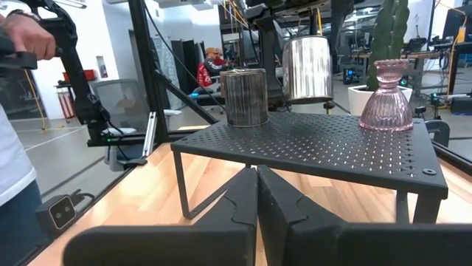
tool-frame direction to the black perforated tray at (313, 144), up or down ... down
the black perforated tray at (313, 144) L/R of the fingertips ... right
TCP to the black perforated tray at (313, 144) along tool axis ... 18.6 centimetres
